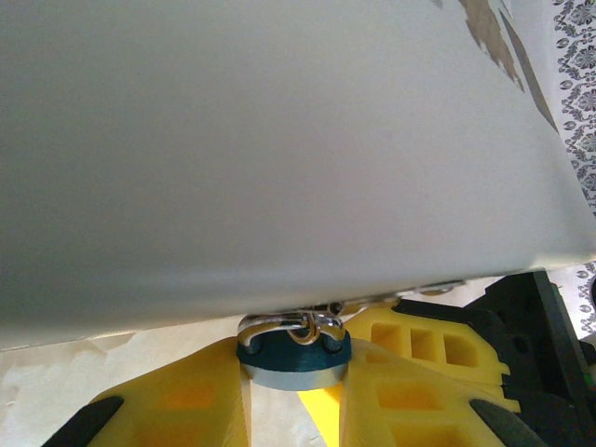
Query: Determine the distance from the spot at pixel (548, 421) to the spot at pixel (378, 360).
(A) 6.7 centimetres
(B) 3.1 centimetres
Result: A
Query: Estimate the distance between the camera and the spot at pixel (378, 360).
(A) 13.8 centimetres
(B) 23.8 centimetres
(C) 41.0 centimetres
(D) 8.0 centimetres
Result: D
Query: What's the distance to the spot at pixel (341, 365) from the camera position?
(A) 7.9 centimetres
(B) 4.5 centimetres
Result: A
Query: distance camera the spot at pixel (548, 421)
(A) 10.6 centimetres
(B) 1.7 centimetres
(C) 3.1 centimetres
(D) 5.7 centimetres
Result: A
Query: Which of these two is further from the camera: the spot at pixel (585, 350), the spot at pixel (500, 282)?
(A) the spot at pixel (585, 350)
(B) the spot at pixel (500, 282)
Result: B
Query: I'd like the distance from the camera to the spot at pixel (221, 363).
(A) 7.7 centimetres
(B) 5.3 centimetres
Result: A
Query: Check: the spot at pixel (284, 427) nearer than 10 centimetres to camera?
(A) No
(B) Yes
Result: A
